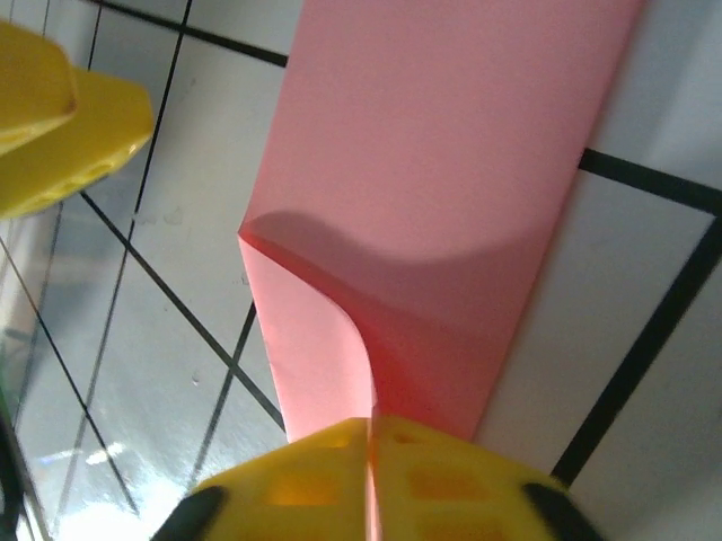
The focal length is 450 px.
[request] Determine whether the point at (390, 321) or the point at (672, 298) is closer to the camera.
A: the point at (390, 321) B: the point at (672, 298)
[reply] B: the point at (672, 298)
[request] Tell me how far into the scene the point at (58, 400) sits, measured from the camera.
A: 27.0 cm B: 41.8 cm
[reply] A: 27.0 cm
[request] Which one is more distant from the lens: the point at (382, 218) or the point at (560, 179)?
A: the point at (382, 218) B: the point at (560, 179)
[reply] A: the point at (382, 218)
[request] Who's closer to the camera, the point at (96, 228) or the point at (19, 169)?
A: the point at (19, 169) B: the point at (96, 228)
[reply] A: the point at (19, 169)
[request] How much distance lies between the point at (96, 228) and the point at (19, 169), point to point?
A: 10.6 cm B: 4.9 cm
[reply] A: 10.6 cm
